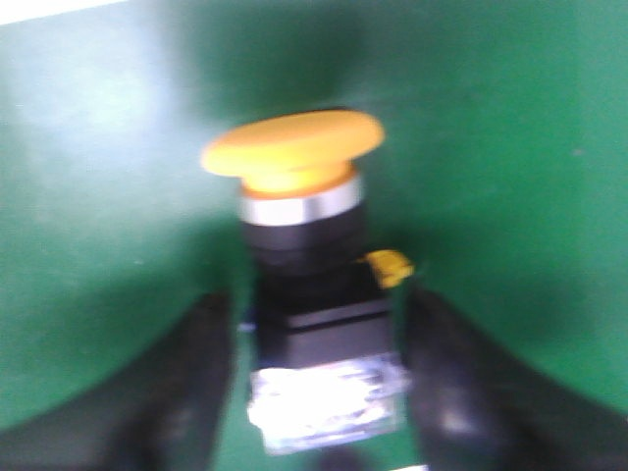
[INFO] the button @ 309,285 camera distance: 4.3 inches
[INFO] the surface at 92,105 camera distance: 4.8 inches
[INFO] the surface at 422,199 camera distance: 5.5 inches
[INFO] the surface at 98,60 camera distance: 4.7 inches
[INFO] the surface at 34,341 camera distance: 5.4 inches
